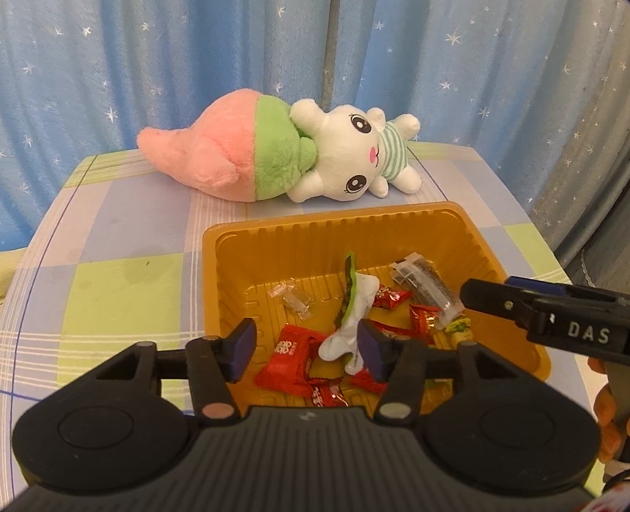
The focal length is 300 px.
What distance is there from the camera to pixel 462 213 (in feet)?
1.00

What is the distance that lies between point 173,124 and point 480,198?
1.868 feet

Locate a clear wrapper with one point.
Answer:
(293,298)

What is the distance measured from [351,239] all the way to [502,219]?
0.29m

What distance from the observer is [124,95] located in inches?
16.39

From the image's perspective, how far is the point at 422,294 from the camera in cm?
28.7

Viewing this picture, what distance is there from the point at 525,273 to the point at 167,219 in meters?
0.49

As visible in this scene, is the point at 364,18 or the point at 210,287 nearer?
the point at 210,287

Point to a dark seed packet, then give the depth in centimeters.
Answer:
(426, 284), 29.2 centimeters

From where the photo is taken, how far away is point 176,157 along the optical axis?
13.21 inches

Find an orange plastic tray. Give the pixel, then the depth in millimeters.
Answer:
(315, 234), 283 millimeters

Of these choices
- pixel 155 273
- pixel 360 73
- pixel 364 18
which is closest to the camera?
pixel 155 273

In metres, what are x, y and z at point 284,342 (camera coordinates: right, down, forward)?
(-0.025, 0.072, 0.243)

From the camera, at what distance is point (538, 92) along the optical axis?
0.54 meters

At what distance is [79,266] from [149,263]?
0.344 feet

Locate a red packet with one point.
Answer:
(287, 356)

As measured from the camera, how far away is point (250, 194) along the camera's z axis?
1.081 feet

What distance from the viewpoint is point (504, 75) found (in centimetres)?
52.6

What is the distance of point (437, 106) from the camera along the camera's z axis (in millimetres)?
527

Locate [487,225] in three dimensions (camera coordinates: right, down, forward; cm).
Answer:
(25.8, -4.4, 39.6)

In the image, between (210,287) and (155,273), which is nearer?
(210,287)
